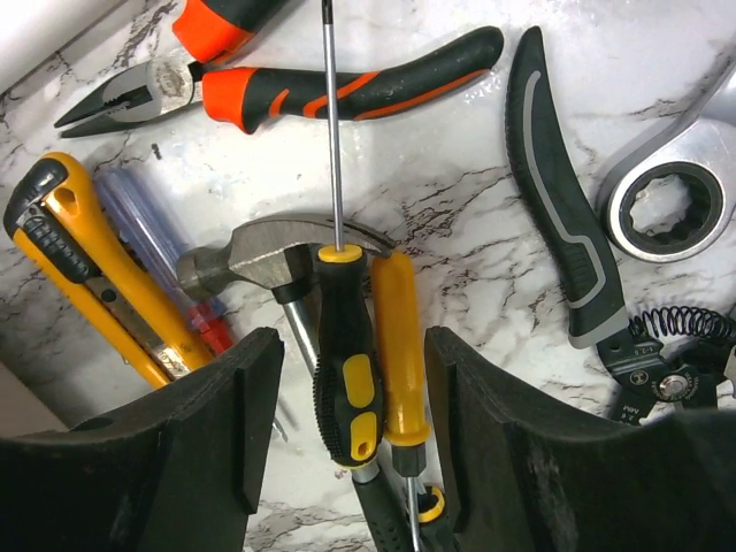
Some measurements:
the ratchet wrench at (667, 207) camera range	146 mm.
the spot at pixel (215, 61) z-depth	151 mm.
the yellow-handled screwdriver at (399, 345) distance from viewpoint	161 mm.
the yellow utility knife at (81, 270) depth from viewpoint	168 mm.
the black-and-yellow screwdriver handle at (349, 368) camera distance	148 mm.
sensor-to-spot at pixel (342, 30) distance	147 mm.
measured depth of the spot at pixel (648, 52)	133 mm.
